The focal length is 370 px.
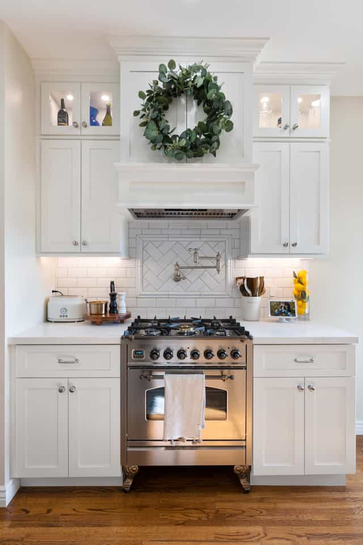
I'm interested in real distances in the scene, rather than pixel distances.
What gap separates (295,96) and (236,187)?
0.97m

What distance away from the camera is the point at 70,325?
2756 mm

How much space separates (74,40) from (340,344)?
2646 mm

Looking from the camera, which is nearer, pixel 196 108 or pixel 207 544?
pixel 207 544

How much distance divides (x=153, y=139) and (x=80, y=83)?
853 millimetres

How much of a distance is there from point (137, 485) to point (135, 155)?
2210 mm

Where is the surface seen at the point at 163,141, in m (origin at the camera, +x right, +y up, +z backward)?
(-0.12, 0.86, -2.39)

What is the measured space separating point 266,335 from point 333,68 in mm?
2012

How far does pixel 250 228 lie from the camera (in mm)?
2785

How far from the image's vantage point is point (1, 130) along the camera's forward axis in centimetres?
223

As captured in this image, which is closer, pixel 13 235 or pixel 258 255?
pixel 13 235

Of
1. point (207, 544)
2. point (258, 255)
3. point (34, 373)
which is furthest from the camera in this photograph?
point (258, 255)

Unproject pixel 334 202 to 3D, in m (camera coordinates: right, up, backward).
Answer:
(1.32, 0.60, -3.15)

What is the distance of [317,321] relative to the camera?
313 cm

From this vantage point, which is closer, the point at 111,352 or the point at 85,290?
the point at 111,352

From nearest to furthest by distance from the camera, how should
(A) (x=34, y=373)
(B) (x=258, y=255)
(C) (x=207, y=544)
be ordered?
(C) (x=207, y=544) < (A) (x=34, y=373) < (B) (x=258, y=255)

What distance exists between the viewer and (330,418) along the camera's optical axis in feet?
7.76

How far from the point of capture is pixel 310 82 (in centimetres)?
275

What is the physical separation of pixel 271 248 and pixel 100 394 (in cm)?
160

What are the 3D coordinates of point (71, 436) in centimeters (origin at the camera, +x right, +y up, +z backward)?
(-69, -104, -232)

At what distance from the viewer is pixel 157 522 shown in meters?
2.10

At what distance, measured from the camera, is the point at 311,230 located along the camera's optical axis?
9.18 ft

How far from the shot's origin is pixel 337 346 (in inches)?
93.6
